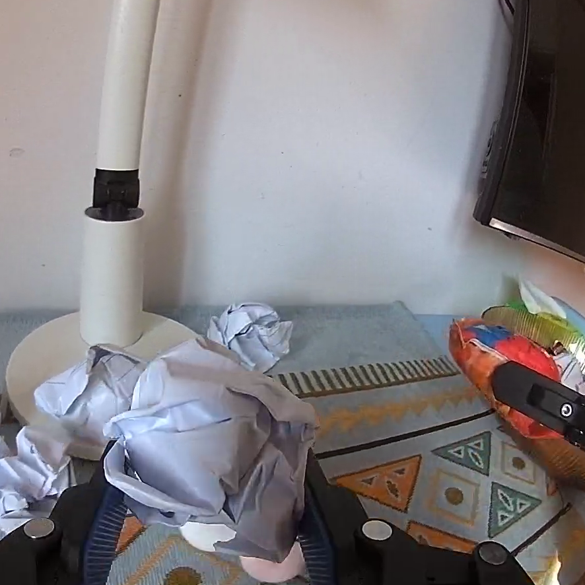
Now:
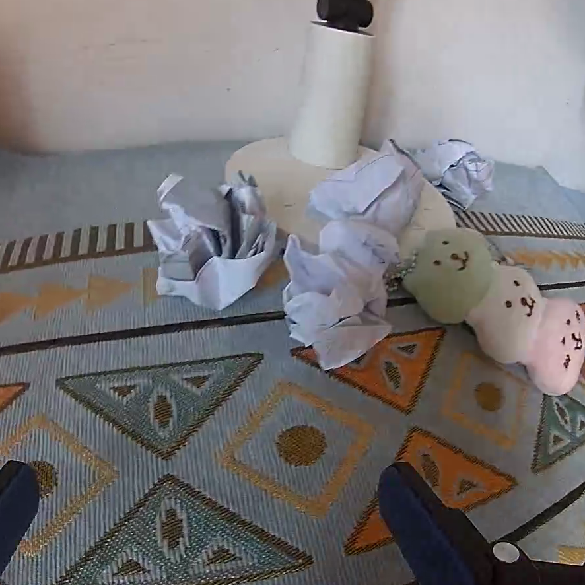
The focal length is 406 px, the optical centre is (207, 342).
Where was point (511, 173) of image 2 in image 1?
[356, 315]
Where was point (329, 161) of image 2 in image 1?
[109, 338]
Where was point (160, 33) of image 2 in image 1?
out of view
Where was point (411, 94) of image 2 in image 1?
[228, 251]
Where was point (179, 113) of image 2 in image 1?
[4, 286]
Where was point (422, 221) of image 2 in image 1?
hidden
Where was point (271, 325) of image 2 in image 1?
out of view
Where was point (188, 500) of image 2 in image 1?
out of view
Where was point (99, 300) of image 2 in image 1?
out of view
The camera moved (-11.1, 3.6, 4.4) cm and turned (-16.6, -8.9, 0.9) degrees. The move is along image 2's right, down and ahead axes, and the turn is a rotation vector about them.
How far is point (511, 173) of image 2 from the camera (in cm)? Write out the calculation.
In image 1: (356, 315)
Lens distortion: too large to triangulate
Depth ≈ 31.2 cm
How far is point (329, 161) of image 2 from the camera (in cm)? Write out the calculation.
In image 1: (109, 338)
Lens distortion: too large to triangulate
Depth ≈ 24.9 cm
